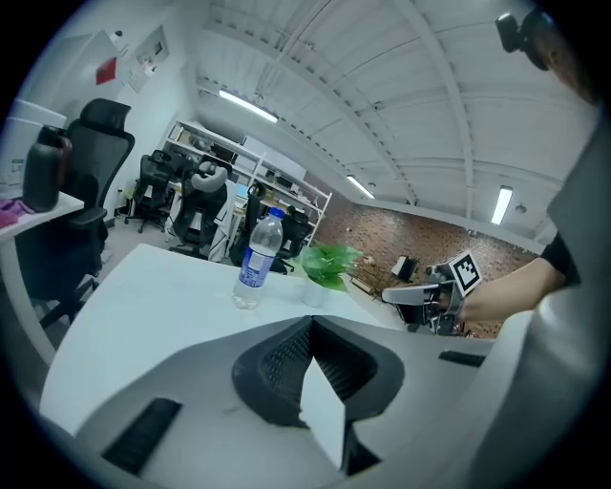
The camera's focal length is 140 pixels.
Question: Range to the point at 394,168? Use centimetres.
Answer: ~260.6cm

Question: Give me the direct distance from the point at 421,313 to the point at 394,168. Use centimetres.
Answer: ~334.8cm

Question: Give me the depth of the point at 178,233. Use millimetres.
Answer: ~1091mm

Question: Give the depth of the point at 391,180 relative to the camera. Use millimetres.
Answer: ~3247mm

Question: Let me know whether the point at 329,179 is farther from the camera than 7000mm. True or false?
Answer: false

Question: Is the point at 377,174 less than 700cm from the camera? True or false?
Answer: true

